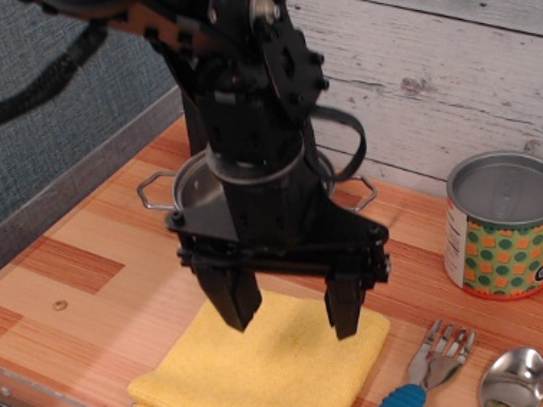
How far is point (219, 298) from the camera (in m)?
0.420
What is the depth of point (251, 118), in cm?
32.8
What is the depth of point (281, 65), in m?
0.311
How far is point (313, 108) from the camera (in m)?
0.352
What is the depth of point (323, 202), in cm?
39.8
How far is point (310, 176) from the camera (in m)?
0.390
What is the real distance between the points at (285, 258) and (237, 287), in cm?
3.6
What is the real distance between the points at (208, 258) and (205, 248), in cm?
0.6
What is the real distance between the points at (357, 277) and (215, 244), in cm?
6.9
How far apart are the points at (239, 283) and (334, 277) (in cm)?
6.0
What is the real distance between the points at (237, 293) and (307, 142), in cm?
8.7
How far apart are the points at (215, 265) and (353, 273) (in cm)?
6.6
